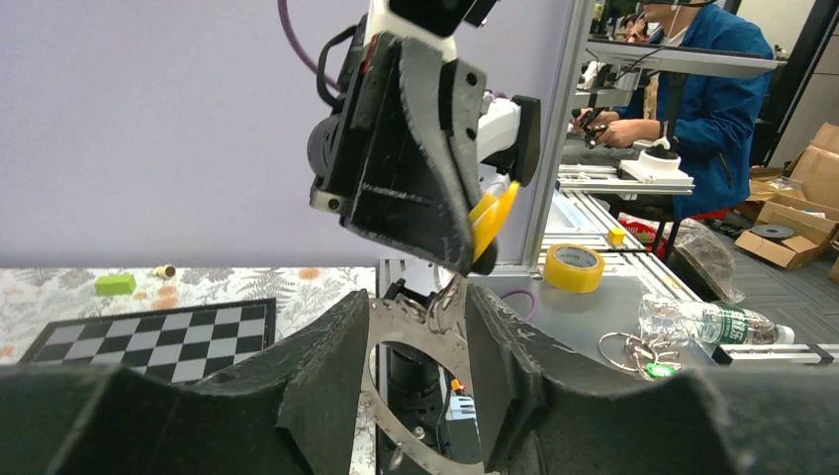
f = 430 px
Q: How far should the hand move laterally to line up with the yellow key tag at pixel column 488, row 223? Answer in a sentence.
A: The horizontal offset in the image from the tool tip to the yellow key tag at pixel column 488, row 223 is 2.7 centimetres to the right.
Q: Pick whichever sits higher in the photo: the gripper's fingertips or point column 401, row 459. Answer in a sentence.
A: In the photo, the gripper's fingertips appear higher than point column 401, row 459.
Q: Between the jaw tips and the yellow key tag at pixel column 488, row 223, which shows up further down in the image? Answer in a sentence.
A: The jaw tips are further down in the image.
